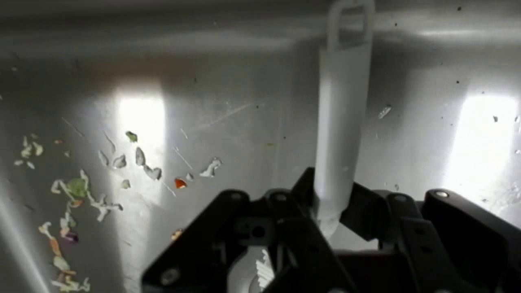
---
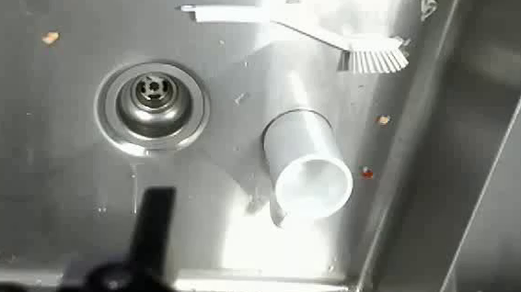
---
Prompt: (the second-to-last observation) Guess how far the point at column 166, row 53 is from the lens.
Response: Roughly 19.8 cm.

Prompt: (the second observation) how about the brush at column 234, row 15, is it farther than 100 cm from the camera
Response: no

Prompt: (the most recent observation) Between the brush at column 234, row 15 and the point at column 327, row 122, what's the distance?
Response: approx 17.5 cm

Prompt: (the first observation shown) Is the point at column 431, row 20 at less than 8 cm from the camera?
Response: no

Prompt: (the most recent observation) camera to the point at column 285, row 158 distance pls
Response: 73.6 cm from the camera.

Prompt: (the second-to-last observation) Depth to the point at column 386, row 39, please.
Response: Close to 16.5 cm.

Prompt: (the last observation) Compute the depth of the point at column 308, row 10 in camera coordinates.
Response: The camera is 72.4 cm from the point at column 308, row 10.

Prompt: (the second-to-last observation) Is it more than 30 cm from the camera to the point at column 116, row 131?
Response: no

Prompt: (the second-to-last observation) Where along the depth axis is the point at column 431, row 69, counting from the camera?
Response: Its depth is about 16.7 cm.

